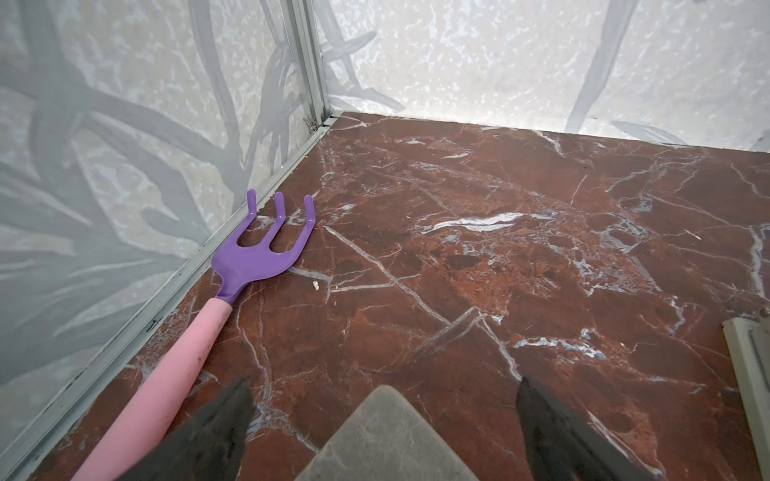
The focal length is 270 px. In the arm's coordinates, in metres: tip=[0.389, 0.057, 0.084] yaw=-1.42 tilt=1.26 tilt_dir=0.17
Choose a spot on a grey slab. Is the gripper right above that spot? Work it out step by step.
Grey slab: at (386, 443)
Where the gripper would land: (386, 427)
Gap right in the picture ≈ -0.001 m
Gap up in the picture ≈ -0.006 m
Picture right, in the arm's axes = (cos(yaw), sin(yaw)) = (cos(-1.42), sin(-1.42)) = (0.150, -0.989)
Picture up, in the arm's axes = (-sin(yaw), cos(yaw)) = (0.989, 0.150)
Move = gap right × picture right + gap up × picture up = -0.001 × (0.150, -0.989) + (-0.006) × (0.989, 0.150) = (-0.006, 0.000) m
Target = tip + move = (0.389, 0.057) + (-0.006, 0.000) = (0.383, 0.057) m
Length of the move = √((-0.006)² + 0.000²) = 0.006 m
Lined up (within 0.02 m)? 0.006 < 0.02, so yes
